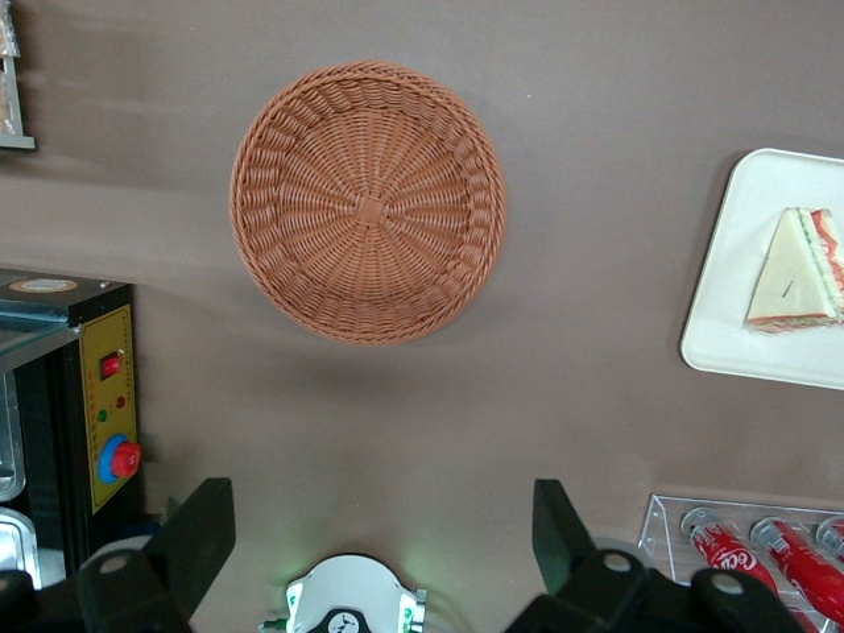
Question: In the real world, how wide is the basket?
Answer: 28.7 centimetres

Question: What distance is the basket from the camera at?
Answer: 57.7 centimetres

